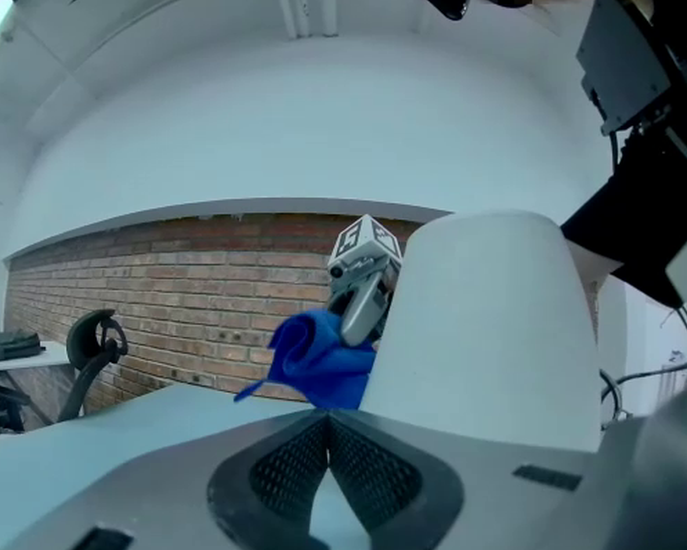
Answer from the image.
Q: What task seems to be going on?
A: A gripper seems to be handling a blue cloth beside a large white object.
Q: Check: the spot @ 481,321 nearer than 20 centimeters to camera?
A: Yes.
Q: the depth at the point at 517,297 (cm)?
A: 9.9
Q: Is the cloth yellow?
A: No, the cloth is blue.
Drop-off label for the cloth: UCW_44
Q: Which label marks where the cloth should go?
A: The cloth should go to UCW_44.
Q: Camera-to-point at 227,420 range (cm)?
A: 42.6
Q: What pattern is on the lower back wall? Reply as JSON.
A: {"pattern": "brick"}
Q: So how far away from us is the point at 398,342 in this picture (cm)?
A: 13.8
